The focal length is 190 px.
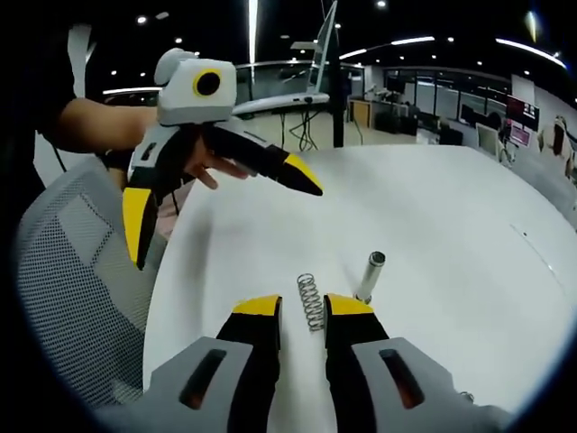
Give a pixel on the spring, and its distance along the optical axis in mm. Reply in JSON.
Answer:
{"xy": [311, 300], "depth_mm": 147}

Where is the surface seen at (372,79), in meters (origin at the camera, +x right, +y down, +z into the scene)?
(2.442, -4.257, 4.646)

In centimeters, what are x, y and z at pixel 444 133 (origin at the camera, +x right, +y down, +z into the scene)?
(366.2, -198.1, 333.7)

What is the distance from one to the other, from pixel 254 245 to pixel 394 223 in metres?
0.179

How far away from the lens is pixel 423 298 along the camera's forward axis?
136mm

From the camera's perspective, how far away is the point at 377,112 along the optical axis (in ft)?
14.192

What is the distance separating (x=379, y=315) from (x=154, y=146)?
227 mm

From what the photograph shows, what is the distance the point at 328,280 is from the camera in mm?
170

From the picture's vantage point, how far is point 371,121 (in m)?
4.490

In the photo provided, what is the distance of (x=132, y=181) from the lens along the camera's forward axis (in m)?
0.090

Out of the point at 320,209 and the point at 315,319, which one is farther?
the point at 320,209

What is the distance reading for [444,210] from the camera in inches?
9.52

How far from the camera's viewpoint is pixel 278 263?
0.627 feet

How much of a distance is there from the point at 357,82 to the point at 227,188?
629.1 cm

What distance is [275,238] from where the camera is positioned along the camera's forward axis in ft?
0.735

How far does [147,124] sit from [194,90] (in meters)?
0.082

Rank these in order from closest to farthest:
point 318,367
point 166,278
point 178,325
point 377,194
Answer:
point 318,367 < point 178,325 < point 166,278 < point 377,194

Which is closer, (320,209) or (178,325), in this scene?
(178,325)
